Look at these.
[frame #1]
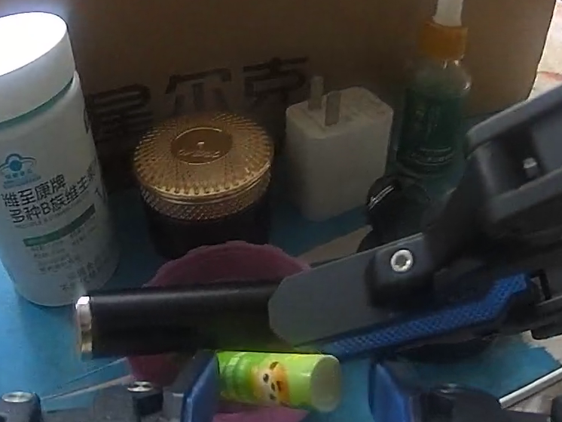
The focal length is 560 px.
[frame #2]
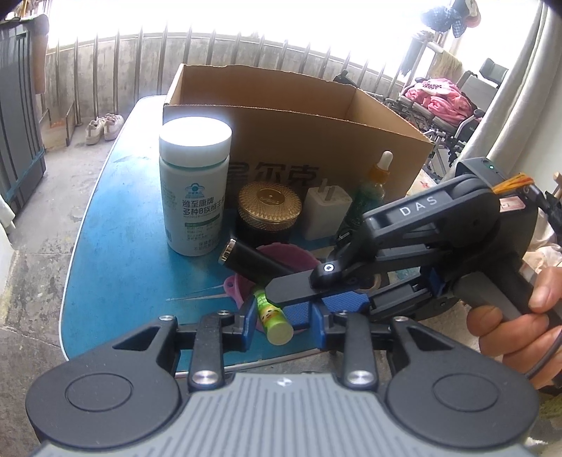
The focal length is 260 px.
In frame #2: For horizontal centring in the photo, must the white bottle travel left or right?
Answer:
right
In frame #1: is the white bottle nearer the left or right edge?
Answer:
left
